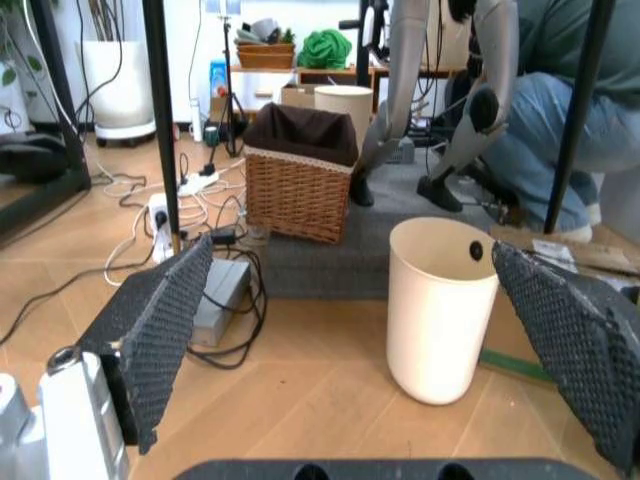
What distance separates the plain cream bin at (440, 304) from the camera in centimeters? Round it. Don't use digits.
Fifty-nine centimetres
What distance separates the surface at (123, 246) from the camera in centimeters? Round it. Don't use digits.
One hundred twenty-one centimetres
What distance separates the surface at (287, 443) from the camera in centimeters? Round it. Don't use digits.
Sixty-four centimetres
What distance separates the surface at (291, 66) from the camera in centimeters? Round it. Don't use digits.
Two hundred twenty centimetres
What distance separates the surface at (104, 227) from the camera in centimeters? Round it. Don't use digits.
One hundred thirty-two centimetres
